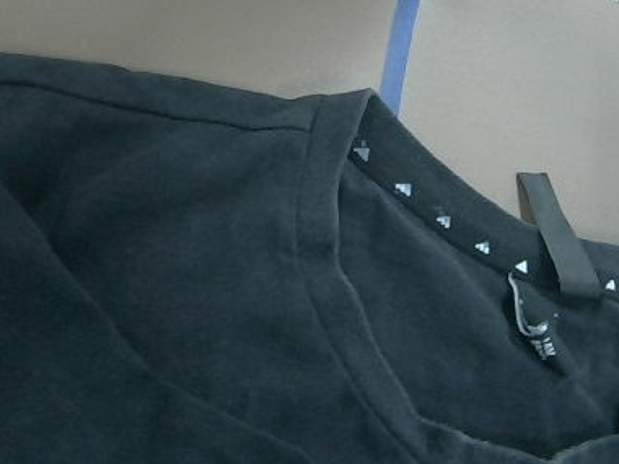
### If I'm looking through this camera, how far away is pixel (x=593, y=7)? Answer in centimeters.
That's 37.8 centimetres.

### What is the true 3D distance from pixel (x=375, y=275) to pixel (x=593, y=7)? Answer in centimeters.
About 21.4 centimetres, straight-line.

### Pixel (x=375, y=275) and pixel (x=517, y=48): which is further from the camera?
The more distant is pixel (x=517, y=48).

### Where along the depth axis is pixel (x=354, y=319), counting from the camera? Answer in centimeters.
That's 24.8 centimetres.

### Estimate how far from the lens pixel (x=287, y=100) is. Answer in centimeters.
Looks like 26.2 centimetres.

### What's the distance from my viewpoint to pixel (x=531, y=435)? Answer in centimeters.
Around 27.5 centimetres.

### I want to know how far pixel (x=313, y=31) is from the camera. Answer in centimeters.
That's 28.6 centimetres.

